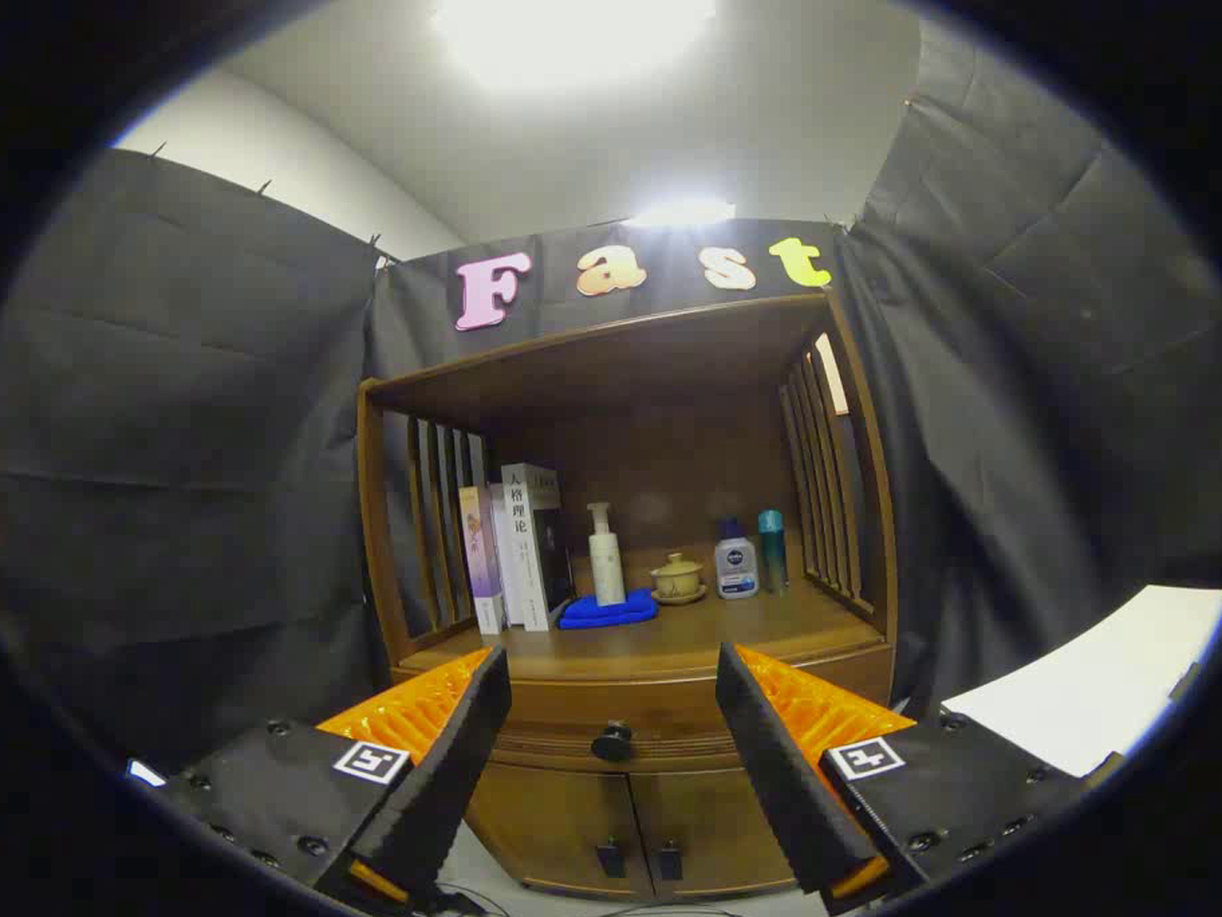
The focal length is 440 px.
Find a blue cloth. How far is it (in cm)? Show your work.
Pixel: (587, 616)
Edge pixels: (562, 616), (656, 602)
Size in the image = √((656 − 562)² + (616 − 602)²) = 95 px
True size ≈ 13.3 cm
Distance from the camera = focal length × true size ÷ size in the image = 440 × 13.3 ÷ 95 = 61.6 cm
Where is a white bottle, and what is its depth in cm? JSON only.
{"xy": [604, 544], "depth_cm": 64.7}
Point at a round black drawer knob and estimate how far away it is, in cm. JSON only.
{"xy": [611, 746], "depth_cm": 34.0}
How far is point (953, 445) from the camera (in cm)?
89.8
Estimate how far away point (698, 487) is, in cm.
73.1
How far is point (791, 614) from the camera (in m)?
0.484
